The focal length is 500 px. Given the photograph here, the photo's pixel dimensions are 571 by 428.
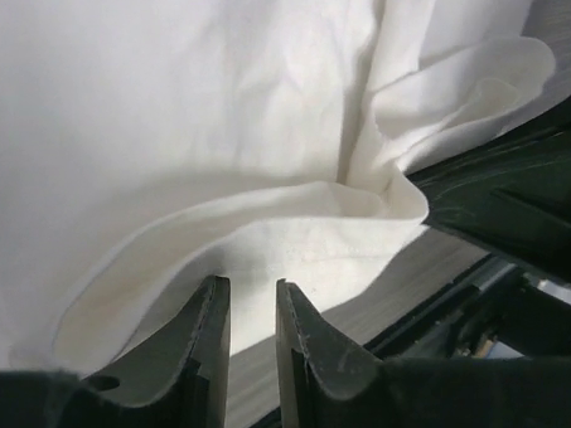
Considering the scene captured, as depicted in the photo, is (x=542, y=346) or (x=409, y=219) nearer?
(x=409, y=219)

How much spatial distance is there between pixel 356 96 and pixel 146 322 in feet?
0.36

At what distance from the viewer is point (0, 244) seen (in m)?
0.11

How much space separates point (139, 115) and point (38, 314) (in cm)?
5.9

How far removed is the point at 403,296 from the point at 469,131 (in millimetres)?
141

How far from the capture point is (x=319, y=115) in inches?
6.64

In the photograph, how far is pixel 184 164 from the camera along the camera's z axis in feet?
0.46

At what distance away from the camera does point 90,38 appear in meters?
0.11

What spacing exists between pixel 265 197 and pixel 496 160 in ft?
0.31

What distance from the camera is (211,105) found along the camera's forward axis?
0.14m

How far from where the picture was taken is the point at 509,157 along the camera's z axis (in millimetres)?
191

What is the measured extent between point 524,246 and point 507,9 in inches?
4.35

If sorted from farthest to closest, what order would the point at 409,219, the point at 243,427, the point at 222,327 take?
the point at 243,427 → the point at 409,219 → the point at 222,327

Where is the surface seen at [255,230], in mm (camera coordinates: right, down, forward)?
(-10, 5, 157)

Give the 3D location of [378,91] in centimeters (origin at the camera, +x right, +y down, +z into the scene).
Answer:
(3.4, -4.5, 18.5)

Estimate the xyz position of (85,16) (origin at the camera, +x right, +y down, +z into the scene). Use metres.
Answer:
(-0.043, -0.043, 0.106)

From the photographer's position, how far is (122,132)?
0.406 feet

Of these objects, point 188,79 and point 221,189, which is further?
point 221,189

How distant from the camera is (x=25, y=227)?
116 mm

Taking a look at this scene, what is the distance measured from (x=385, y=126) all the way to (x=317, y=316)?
104 millimetres

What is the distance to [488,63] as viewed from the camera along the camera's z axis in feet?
0.76

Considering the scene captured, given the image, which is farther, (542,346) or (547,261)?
(542,346)

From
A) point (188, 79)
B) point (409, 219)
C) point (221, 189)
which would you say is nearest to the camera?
point (188, 79)
